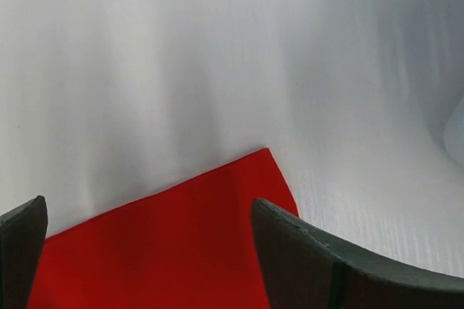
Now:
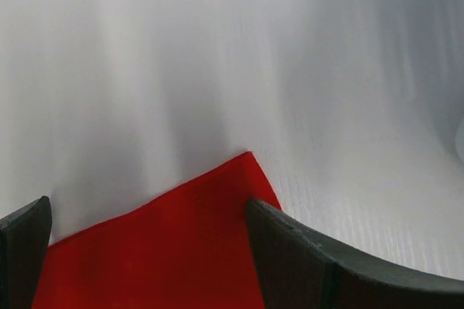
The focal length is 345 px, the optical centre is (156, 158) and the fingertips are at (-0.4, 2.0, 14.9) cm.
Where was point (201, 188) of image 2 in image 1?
[218, 179]
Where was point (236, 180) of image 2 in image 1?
[251, 174]
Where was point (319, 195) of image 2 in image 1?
[325, 188]
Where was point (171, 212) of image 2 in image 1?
[186, 201]
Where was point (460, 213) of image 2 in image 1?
[451, 203]
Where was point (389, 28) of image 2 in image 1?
[387, 35]
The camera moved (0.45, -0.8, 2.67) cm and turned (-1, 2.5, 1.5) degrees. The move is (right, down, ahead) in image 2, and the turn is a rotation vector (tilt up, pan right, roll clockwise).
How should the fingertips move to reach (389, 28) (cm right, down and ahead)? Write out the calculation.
Same point in image 1: (387, 35)
Lens distortion: small
With the camera's turn undone = (387, 35) rotated by (1, -2.5, -1.5) degrees = (364, 26)
Disparity in x = 364 - 389 = -25 px
Pixels from centre = 364 - 156 = 208 px
Depth = (focal length × move right - pixels from centre × move ahead) / disparity = (345 × 0.45 - 208 × 2.67) / (-25) = (155.25 - 555.36) / (-25) = -400.11 / (-25) = 16.0 cm
Right of the camera ≈ 11.0 cm
Down from the camera ≈ -6.2 cm
From the fingertips = (right, down, depth) - fingertips = (11.0, -6.2, 16.0) - (-0.4, 2.0, 14.9) = (11.4, -8.2, 1.1) cm
Would the fingertips close on that exact spot? no
